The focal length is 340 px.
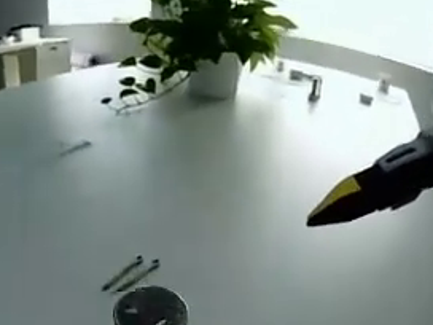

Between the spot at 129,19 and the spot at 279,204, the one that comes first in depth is the spot at 279,204.
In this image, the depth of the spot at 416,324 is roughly 256 millimetres.
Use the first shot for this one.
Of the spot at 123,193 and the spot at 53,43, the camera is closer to the spot at 123,193.
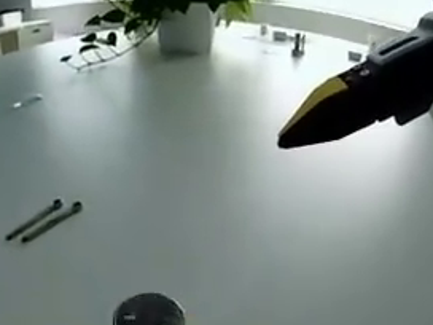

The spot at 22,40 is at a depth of 2637 millimetres.
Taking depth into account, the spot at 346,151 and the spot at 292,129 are 211 millimetres apart.
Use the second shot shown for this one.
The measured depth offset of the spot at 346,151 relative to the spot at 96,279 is 185 millimetres.
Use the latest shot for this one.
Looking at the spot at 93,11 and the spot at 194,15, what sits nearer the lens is the spot at 194,15.
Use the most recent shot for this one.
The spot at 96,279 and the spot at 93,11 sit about 3588 millimetres from each other.
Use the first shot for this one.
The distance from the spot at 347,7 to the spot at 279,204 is 2267 millimetres.
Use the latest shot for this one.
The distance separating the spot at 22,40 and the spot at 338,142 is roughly 3163 millimetres.
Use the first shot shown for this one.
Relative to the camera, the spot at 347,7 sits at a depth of 2139 millimetres.
